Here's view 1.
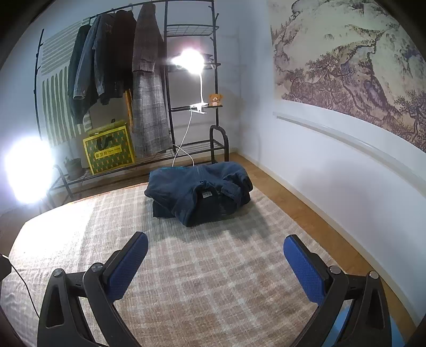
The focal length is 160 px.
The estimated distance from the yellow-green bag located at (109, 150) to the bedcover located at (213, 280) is 104.8cm.
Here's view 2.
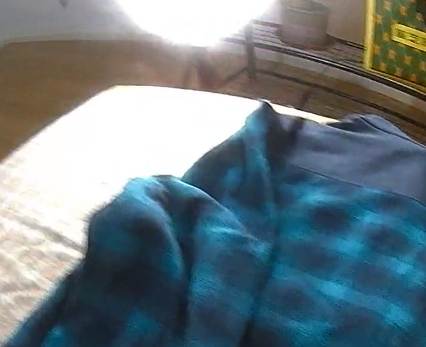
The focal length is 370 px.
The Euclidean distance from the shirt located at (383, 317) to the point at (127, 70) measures 148.5cm.
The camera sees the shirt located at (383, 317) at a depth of 25.4cm.
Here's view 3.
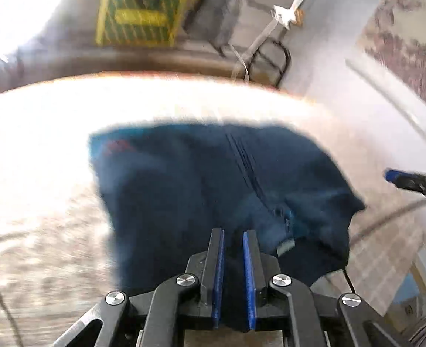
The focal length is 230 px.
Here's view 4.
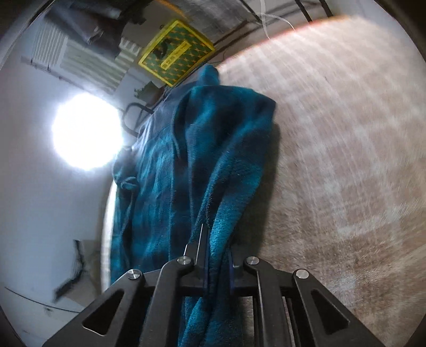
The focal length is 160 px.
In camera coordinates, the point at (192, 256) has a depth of 8.5cm.
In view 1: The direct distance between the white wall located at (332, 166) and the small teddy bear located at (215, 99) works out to 86.7cm.
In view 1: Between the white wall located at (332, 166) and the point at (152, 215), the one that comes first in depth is the point at (152, 215).
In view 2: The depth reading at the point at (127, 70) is 154.5cm.
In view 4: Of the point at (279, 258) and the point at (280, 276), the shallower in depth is the point at (280, 276).
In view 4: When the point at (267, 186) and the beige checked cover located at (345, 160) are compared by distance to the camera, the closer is the beige checked cover located at (345, 160).
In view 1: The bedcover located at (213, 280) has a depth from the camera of 27.5cm.
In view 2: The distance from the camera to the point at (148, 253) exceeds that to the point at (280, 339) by 4.6cm.
